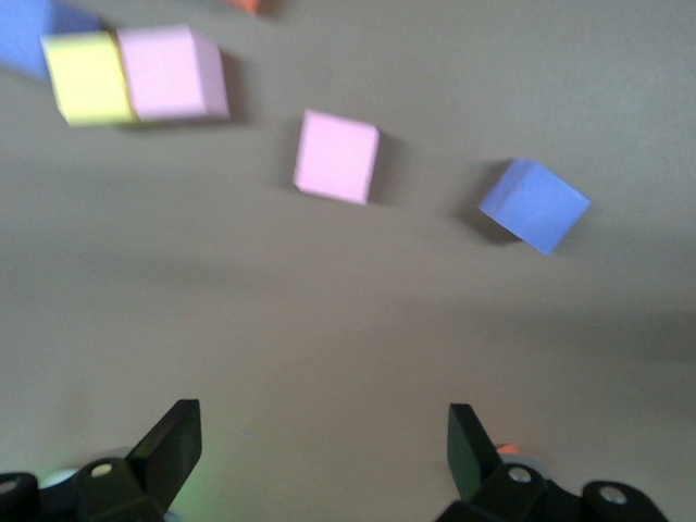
With zero at the image's left edge, would a horizontal ruler reading at the cube at (530, 201) exceed one at the pink block at (337, 152)? yes
With a horizontal ruler's zero at the left edge of the photo, which has the larger reading, the cube at (530, 201) or the pink block at (337, 152)? the cube
